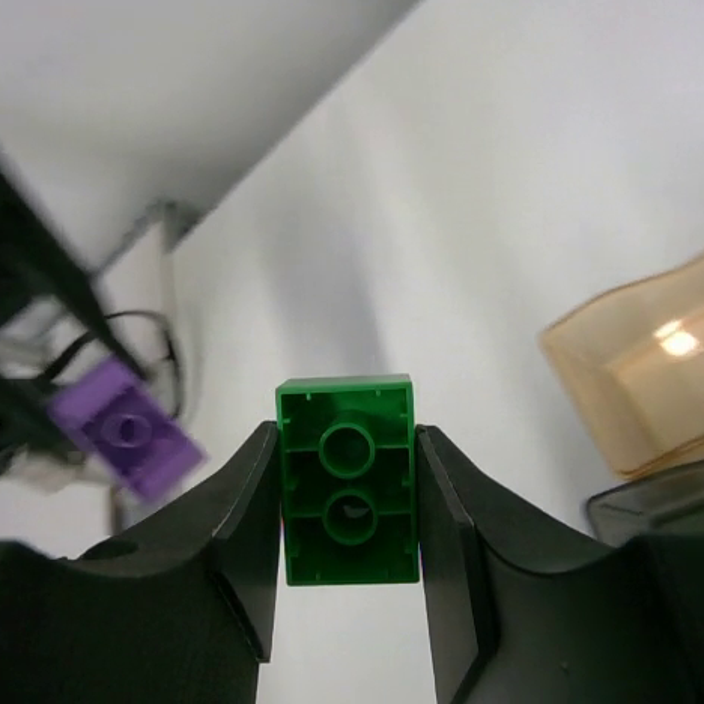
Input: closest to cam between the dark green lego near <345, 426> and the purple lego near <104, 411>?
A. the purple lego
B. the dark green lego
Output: B. the dark green lego
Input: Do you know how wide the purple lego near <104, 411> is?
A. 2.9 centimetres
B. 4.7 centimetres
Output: A. 2.9 centimetres
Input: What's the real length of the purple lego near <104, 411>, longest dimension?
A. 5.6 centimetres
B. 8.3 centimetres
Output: A. 5.6 centimetres
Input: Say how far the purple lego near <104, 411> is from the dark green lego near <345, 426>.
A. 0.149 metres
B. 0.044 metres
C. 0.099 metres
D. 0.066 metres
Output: A. 0.149 metres
